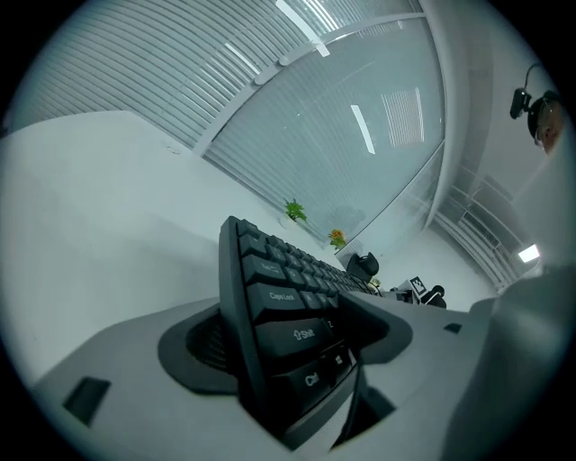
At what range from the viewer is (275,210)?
599 mm

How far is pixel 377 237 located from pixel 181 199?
1430mm

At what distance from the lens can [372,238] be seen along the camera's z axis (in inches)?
44.81

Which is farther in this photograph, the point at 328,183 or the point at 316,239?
the point at 316,239

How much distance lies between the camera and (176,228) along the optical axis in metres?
0.172

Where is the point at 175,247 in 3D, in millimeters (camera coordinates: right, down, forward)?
(-154, 26, 155)

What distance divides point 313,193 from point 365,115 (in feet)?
1.402

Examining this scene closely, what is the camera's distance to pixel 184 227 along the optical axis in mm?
185

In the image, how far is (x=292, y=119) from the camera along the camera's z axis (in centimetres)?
38.7

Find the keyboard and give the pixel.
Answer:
(270, 298)

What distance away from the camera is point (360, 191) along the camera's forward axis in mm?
717

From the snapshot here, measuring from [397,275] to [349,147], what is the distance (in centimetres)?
278.3

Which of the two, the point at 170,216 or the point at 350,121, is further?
the point at 350,121

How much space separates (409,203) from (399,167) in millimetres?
542

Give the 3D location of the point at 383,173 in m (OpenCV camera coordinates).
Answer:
(0.578, -0.331, 0.690)

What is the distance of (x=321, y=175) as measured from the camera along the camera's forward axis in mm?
571

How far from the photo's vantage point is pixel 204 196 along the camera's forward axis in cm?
27.8

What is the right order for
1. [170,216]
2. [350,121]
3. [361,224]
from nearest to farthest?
[170,216], [350,121], [361,224]
